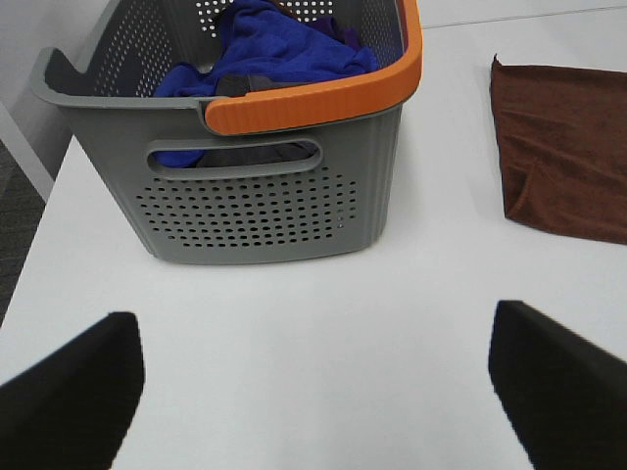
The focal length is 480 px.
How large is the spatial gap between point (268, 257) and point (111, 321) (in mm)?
322

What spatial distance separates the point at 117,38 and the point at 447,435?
1.432ft

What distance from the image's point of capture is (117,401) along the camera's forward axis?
4.15 inches

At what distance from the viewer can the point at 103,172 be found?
358mm

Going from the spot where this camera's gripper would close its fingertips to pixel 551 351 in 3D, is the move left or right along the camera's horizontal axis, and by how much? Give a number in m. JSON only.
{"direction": "right", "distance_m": 0.046}

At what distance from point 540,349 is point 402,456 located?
0.885 ft

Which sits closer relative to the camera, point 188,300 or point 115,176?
point 115,176

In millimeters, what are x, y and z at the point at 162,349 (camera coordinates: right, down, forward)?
(-121, 110, 395)

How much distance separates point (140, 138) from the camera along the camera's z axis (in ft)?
1.051

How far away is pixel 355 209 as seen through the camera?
15.35 inches

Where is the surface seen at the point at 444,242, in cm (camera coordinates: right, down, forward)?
(12.3, 2.6, 44.7)

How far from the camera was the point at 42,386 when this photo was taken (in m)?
0.083

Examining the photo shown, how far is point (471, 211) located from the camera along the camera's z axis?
470mm

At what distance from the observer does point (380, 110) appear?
306mm

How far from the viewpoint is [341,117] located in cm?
30.3

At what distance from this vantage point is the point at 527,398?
0.340 ft

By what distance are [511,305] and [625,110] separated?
21.94 inches

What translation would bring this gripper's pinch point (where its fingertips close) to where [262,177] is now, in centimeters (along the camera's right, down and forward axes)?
(-3.6, -5.8, 22.7)

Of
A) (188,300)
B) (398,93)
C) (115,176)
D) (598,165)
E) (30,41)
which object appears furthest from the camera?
(30,41)

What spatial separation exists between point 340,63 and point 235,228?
0.247 metres

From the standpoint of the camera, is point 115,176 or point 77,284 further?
point 77,284

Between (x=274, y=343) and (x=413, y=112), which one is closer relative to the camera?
(x=274, y=343)

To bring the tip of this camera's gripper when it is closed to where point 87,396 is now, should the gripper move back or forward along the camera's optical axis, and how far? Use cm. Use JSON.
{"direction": "back", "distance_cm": 2.7}

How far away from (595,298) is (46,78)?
0.443 metres

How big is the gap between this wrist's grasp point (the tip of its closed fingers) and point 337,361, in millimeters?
271

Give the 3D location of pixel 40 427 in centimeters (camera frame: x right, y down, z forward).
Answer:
(-4.3, 3.4, 7.8)

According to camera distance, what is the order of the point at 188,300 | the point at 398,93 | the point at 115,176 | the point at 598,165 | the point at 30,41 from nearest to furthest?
the point at 398,93, the point at 115,176, the point at 188,300, the point at 598,165, the point at 30,41
